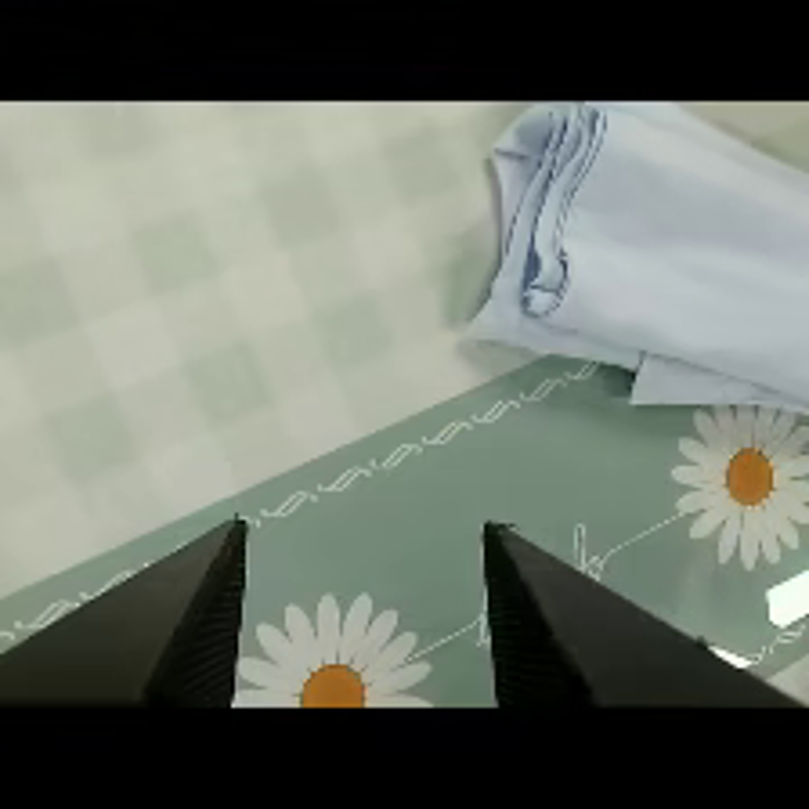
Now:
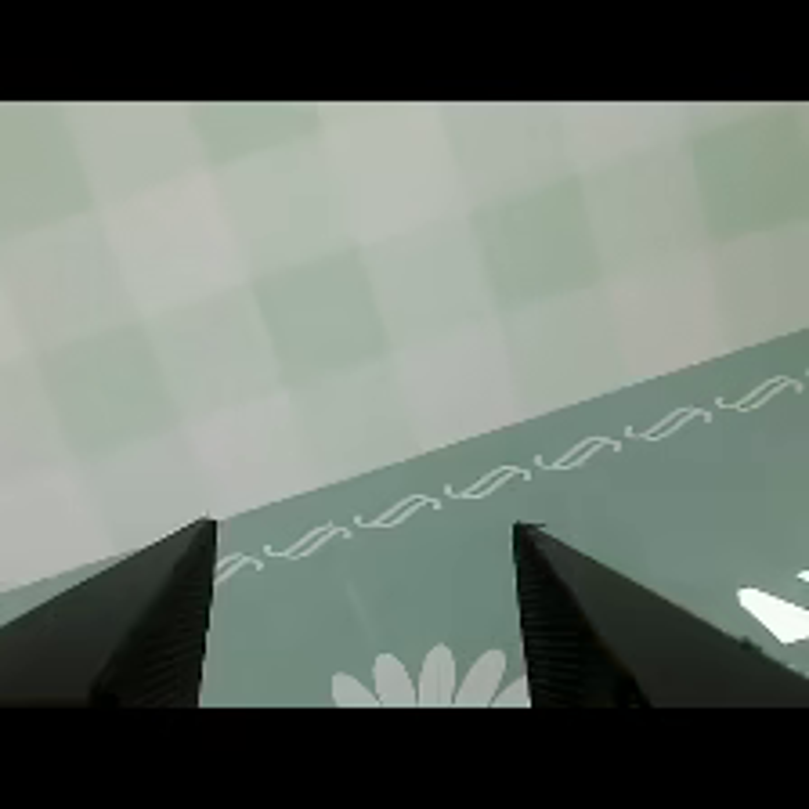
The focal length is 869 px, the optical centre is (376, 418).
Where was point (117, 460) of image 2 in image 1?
[100, 488]
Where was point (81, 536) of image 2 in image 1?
[75, 545]
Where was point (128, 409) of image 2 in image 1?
[107, 452]
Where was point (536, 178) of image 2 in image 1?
[353, 291]
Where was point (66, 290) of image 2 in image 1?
[64, 375]
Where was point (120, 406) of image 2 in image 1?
[102, 450]
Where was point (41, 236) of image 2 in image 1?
[47, 341]
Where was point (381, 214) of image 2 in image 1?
[263, 316]
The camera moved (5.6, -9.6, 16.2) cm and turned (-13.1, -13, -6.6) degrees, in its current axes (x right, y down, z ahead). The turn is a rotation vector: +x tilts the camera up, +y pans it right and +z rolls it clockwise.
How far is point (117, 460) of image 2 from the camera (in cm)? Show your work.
Match in image 1: (100, 488)
Lens distortion: small
Corrected for the turn = (100, 488) rotated by (13.1, 13, 6.6) degrees = (310, 269)
Disparity in x = 310 - 117 = 193 px
Pixels from centre = 310 - 376 = -66 px
Depth = (focal length * move right - pixels from centre * move ahead) / disparity = (869 * 5.6 - (-66) * 16.2) / 193 = (4866.4 - (-1069.2)) / 193 = 5935.6 / 193 = 30.8 cm
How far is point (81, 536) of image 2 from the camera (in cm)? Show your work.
Match in image 1: (75, 545)
Lens distortion: small
Corrected for the turn = (75, 545) rotated by (13.1, 13, 6.6) degrees = (283, 321)
Disparity in y = 321 - 536 = -215 px
Pixels from centre = 321 - 418 = -97 px
Depth = (focal length * move down - pixels from centre * move ahead) / disparity = (869 * (-9.6) - (-97) * 16.2) / (-215) = (-8342.4 - (-1571.4)) / (-215) = -6771 / (-215) = 31.5 cm
